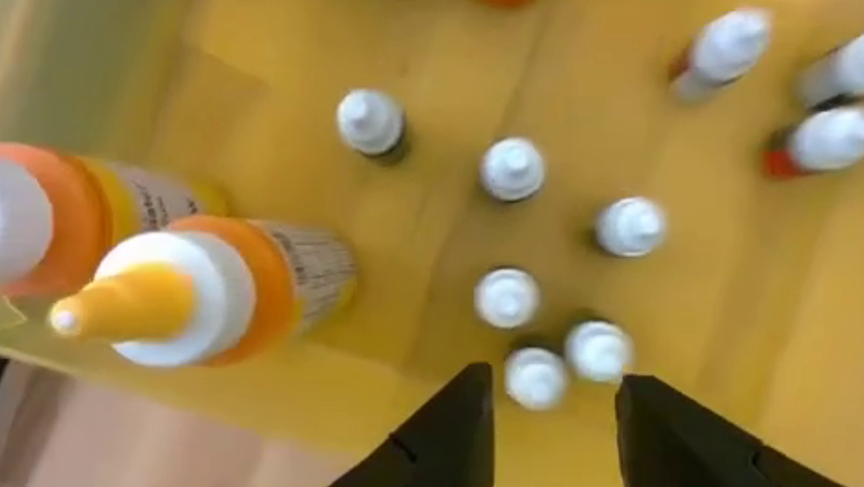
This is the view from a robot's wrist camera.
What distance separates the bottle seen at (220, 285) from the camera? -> 11.6 cm
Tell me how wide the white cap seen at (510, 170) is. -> 1.7 cm
